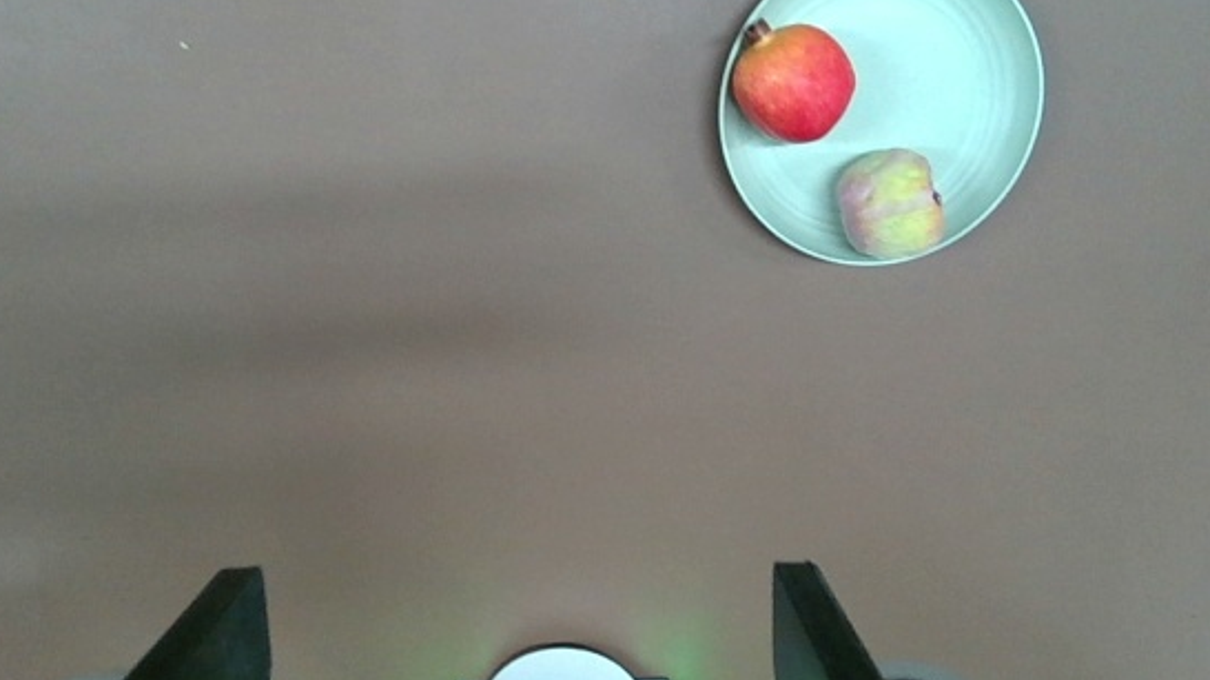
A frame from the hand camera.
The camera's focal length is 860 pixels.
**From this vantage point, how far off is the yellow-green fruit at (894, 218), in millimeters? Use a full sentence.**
The range from the camera to the yellow-green fruit at (894, 218) is 569 mm.

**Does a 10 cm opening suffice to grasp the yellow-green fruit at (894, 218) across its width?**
yes

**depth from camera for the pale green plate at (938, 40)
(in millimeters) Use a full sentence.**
The pale green plate at (938, 40) lies at roughly 601 mm from the camera.

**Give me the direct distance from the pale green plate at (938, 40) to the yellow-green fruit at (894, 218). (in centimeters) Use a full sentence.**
The yellow-green fruit at (894, 218) lies at a distance from the pale green plate at (938, 40) of about 13.8 cm.

